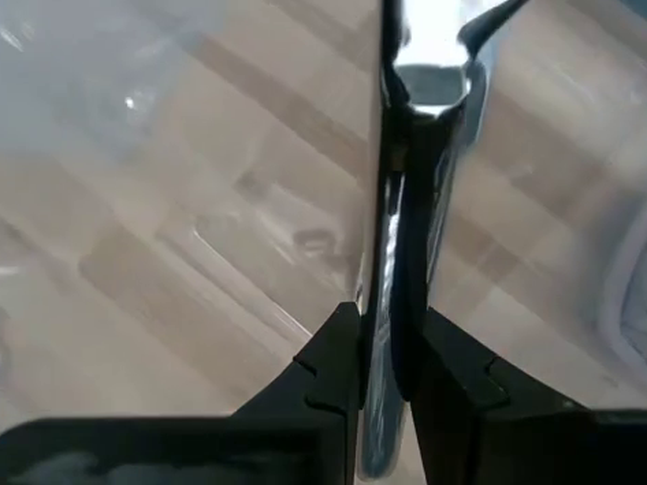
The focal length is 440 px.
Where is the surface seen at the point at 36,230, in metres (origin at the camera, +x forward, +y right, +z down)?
(0.252, -0.160, -0.007)

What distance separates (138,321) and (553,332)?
220mm

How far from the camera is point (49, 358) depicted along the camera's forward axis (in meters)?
0.256

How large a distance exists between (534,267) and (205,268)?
170 millimetres

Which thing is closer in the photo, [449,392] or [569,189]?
[449,392]

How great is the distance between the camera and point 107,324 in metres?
0.250

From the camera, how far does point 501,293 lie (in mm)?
220

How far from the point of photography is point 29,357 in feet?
0.847

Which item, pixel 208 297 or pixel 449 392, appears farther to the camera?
pixel 208 297

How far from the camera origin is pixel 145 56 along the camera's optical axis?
23.7 centimetres

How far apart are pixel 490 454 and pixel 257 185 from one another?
0.196 m

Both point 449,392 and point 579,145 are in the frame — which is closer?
point 449,392

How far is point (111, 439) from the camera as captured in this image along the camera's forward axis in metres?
0.035

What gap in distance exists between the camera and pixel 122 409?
25.3 cm

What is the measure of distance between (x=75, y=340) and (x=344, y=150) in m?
0.183

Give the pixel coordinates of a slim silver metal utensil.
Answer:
(406,78)

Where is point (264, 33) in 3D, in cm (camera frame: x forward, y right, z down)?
(22.8, -3.0, -10.7)

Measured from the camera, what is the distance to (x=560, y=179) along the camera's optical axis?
212 mm
